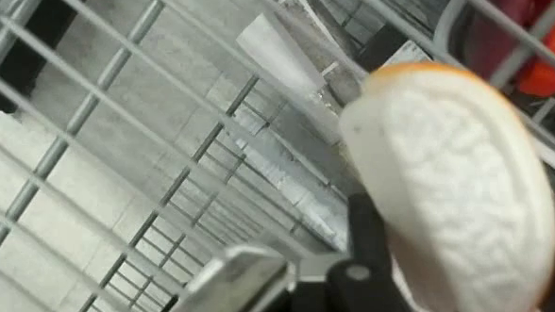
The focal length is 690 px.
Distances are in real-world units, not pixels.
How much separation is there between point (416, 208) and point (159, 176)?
0.87m

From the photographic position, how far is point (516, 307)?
141 millimetres

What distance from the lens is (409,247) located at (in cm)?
15.0

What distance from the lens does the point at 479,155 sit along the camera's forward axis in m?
0.14

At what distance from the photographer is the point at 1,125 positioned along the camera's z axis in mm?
1037

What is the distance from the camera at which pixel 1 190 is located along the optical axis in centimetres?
108.6

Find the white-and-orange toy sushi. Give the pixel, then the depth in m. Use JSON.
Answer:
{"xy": [461, 197], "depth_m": 0.143}

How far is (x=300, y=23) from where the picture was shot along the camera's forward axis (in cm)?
74.4

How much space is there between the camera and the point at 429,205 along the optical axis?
14.4 cm

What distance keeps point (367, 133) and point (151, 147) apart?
0.86m

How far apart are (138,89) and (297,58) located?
306 millimetres

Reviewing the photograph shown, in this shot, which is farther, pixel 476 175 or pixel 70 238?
pixel 70 238

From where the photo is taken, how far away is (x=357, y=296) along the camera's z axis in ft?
0.39

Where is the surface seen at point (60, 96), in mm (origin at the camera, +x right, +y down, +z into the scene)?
(-304, -84, 1016)

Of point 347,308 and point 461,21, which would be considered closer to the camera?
point 347,308

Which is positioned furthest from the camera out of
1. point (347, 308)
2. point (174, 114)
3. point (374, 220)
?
point (174, 114)

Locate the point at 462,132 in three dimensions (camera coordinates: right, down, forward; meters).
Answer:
(0.039, -0.005, 0.144)

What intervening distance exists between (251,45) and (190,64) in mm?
202
